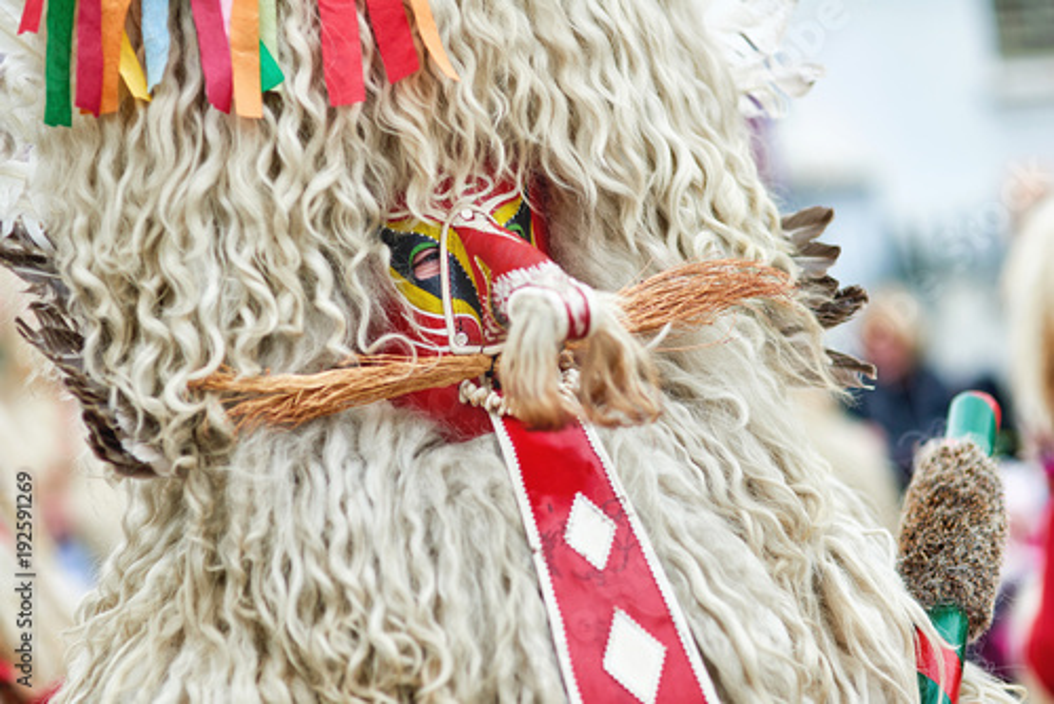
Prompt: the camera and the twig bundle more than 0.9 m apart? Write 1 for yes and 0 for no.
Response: 1

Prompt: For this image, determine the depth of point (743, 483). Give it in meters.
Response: roughly 1.6 m

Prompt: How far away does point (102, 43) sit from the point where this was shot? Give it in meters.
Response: roughly 1.5 m

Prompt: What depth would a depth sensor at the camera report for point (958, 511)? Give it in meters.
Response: roughly 1.7 m

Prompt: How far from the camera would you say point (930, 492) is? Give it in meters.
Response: roughly 1.8 m

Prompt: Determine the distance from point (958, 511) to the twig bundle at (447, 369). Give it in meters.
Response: roughly 0.5 m

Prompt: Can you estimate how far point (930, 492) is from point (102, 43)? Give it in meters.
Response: roughly 0.8 m

